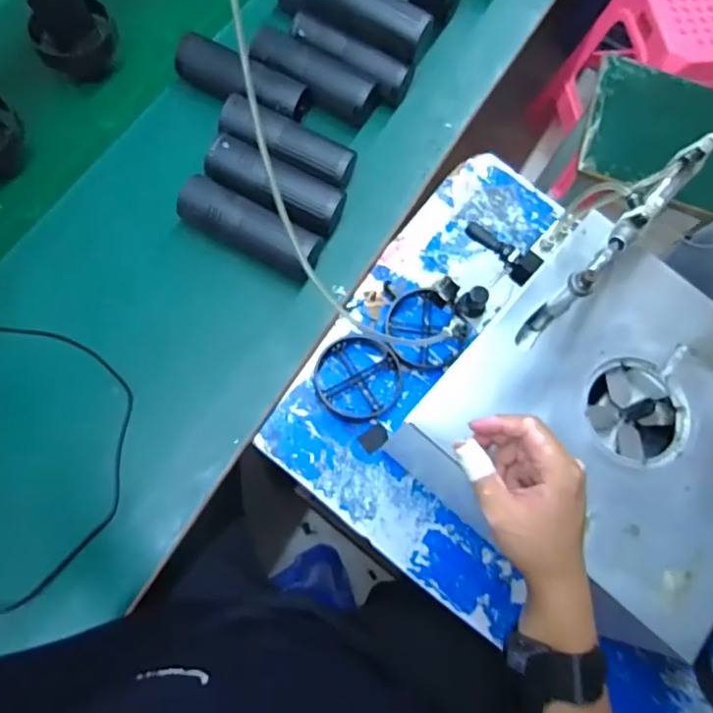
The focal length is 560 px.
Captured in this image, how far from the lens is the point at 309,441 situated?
0.631 meters

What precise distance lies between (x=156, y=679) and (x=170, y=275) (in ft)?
1.486

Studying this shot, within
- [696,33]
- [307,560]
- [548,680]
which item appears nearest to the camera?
[548,680]

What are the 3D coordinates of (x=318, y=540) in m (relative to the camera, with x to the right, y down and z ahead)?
(-0.086, 0.419, 1.257)

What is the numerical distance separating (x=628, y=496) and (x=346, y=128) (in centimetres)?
56.3

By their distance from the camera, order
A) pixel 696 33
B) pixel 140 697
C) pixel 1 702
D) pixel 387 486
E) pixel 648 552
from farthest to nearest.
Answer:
pixel 696 33 → pixel 387 486 → pixel 648 552 → pixel 140 697 → pixel 1 702

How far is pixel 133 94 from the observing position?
2.643 feet

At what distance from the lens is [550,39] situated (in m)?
1.744

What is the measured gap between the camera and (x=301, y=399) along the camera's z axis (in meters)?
0.640

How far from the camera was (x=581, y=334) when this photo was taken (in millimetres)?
529

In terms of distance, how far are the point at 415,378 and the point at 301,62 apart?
0.427m

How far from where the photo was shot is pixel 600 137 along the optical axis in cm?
90.7

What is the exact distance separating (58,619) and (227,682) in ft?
0.906

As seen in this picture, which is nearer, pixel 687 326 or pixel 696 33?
pixel 687 326

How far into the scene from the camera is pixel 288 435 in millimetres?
629

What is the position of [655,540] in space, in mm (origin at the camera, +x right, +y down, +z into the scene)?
(255, 157, 470)

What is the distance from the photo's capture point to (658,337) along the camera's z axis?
539mm

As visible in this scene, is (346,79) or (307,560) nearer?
(346,79)

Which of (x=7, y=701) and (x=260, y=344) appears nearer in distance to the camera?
(x=7, y=701)

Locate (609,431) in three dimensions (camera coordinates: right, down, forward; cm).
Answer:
(24.9, 7.4, 54.7)

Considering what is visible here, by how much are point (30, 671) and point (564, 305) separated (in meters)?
0.493

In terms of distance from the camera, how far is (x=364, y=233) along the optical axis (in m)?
0.714

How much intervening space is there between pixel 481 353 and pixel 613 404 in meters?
0.141
